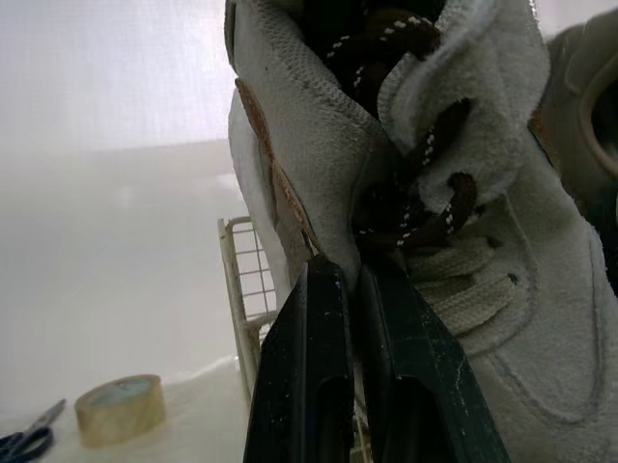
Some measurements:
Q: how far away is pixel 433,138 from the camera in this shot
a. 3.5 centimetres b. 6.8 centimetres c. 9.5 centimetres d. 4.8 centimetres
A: b
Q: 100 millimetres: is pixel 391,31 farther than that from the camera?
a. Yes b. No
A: b
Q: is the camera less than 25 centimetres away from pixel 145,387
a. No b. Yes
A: a
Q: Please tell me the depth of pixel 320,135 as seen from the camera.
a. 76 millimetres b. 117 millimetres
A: a
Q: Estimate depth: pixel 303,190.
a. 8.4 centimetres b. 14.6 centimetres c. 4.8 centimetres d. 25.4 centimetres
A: a
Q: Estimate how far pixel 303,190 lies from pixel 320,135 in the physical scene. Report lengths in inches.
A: 0.5 inches.
